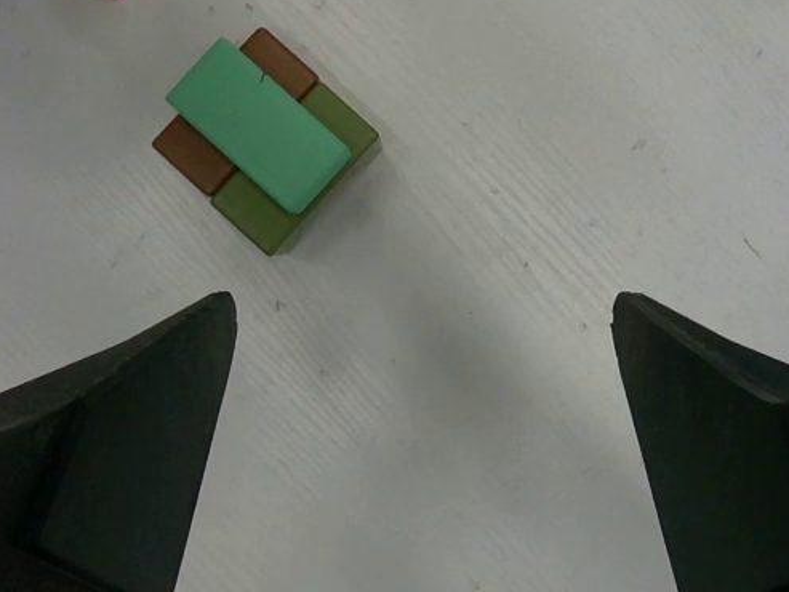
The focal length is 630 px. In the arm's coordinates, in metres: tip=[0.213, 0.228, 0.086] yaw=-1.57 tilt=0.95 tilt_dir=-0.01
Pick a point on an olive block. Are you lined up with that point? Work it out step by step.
Olive block: at (263, 223)
Where the gripper would land if lowered vertically: (425, 282)
Error right in the image ≈ -0.058 m
Error up in the image ≈ 0.021 m
Image right, in the arm's axes = (cos(yaw), sin(yaw)) = (cos(-1.57), sin(-1.57)) = (0.001, -1.000)
Image up, in the arm's axes = (-sin(yaw), cos(yaw)) = (1.000, 0.001)
Move = error right × image right + error up × image up = -0.058 × (0.001, -1.000) + 0.021 × (1.000, 0.001) = (0.021, 0.058) m
New position = tip + move = (0.213, 0.228) + (0.021, 0.058) = (0.234, 0.286) m
Length of the move = √(0.021² + 0.058²) = 0.062 m
Lined up (within 0.02 m)? 0.062 ≥ 0.02, so no
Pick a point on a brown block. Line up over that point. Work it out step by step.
Brown block: at (188, 152)
Where the gripper would land if lowered vertically: (425, 282)
Error right in the image ≈ -0.086 m
Error up in the image ≈ 0.046 m
Image right, in the arm's axes = (cos(yaw), sin(yaw)) = (cos(-1.57), sin(-1.57)) = (0.001, -1.000)
Image up, in the arm's axes = (-sin(yaw), cos(yaw)) = (1.000, 0.001)
Move = error right × image right + error up × image up = -0.086 × (0.001, -1.000) + 0.046 × (1.000, 0.001) = (0.046, 0.086) m
New position = tip + move = (0.213, 0.228) + (0.046, 0.086) = (0.259, 0.314) m
Length of the move = √(0.046² + 0.086²) = 0.098 m
Lined up to begin with (within 0.02 m)? 0.098 ≥ 0.02, so no
